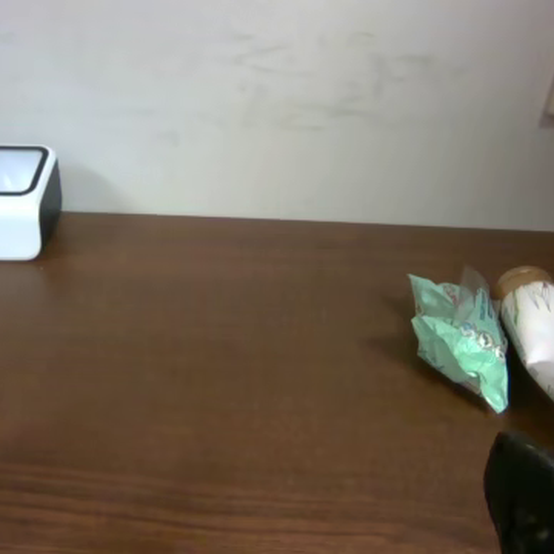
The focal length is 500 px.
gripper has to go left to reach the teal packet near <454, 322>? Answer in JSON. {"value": false}
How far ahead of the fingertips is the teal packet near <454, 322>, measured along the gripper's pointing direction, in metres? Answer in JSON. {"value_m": 0.243}
